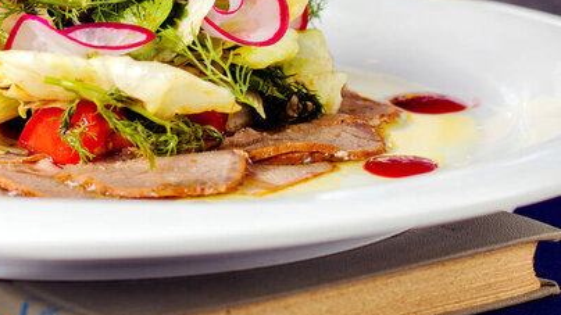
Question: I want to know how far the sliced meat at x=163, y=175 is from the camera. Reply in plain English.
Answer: Estimated at 41.2 cm.

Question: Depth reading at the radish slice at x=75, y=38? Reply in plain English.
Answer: 43.8 cm, roughly.

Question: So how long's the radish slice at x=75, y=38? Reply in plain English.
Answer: Somewhere around 3.4 cm.

